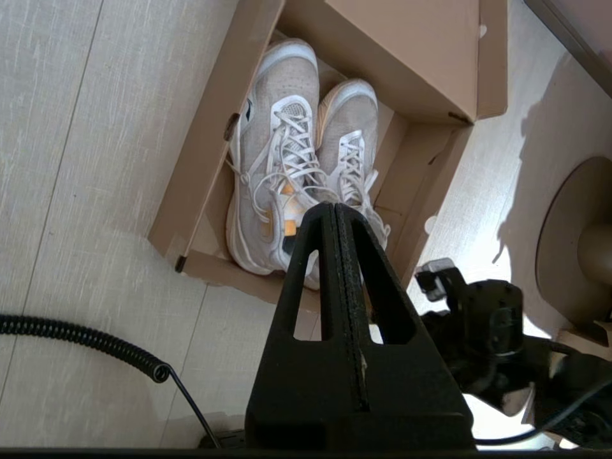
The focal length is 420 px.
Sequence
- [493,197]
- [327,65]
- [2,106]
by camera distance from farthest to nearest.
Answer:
[493,197], [327,65], [2,106]

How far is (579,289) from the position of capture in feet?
3.683

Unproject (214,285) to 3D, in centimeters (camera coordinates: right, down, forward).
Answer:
(-12.1, 7.4, 54.5)

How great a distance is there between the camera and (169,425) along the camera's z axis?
554 mm

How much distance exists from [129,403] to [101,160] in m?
0.305

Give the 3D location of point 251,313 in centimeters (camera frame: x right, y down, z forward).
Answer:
(-7.7, 11.9, 58.2)

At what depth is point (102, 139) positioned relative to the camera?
1.417 ft

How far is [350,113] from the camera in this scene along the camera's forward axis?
1.704ft

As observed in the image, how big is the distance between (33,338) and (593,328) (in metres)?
1.276

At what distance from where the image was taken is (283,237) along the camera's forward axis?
46.6 centimetres

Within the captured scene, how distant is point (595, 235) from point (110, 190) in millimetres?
1085

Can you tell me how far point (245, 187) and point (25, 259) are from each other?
0.790 feet

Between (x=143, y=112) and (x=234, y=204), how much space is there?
0.475ft

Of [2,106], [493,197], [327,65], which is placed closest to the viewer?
[2,106]

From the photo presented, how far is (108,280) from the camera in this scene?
1.538 ft

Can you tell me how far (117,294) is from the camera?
1.567 ft

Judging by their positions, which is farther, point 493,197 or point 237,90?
point 493,197

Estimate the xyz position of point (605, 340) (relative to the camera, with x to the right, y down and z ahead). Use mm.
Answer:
(763, 282, 1057)

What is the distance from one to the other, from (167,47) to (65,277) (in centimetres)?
27.2

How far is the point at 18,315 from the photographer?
0.418 metres

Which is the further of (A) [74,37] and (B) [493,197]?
(B) [493,197]

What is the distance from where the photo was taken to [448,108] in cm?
54.8
